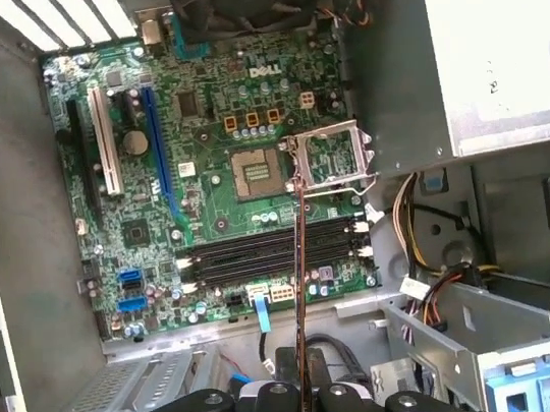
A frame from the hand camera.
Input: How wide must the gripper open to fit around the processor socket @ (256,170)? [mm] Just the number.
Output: 40
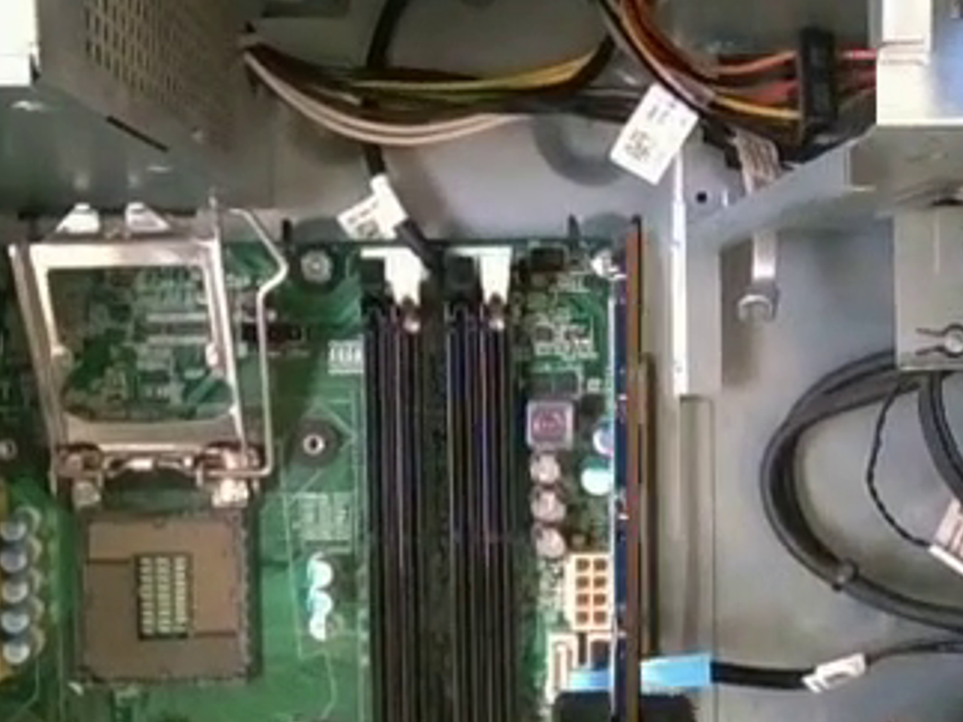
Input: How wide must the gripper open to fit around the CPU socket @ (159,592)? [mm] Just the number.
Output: 40
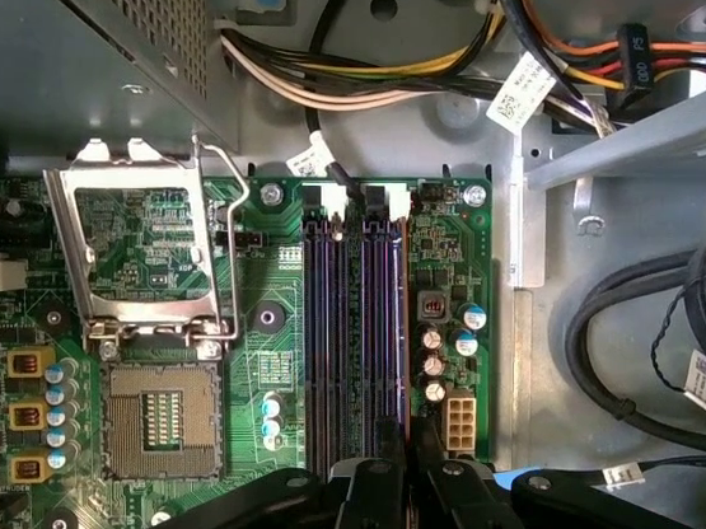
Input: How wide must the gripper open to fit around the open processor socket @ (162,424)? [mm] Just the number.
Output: 41
